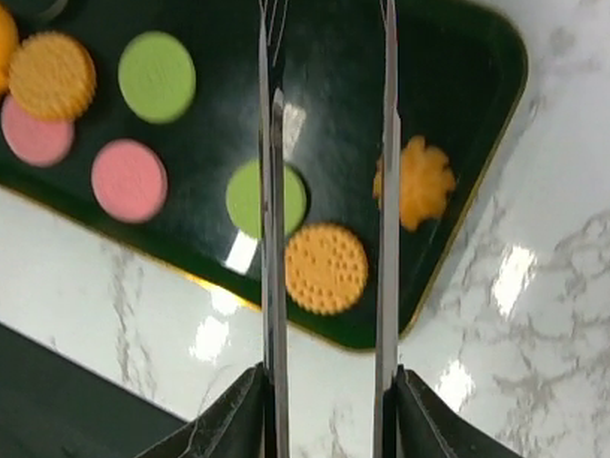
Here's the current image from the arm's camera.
Compared with the fingertips, the dark green tray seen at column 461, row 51 sits off to the side by 6.6 centimeters to the right.
The forward offset of the dark green tray from the gripper's fingertips along the gripper's axis is 20.1 centimeters.
The tan dotted cookie seen at column 328, row 267 sits 16.9 centimeters from the gripper's fingertips.
